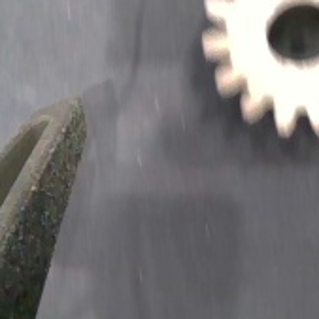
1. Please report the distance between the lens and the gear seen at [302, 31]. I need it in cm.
14.6 centimetres
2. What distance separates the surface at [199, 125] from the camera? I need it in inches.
6.3 inches
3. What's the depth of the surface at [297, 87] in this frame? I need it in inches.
5.1 inches
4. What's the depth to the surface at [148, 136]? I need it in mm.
162 millimetres
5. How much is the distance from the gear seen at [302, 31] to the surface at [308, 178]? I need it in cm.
3.9 centimetres
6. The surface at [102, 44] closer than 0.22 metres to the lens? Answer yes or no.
yes
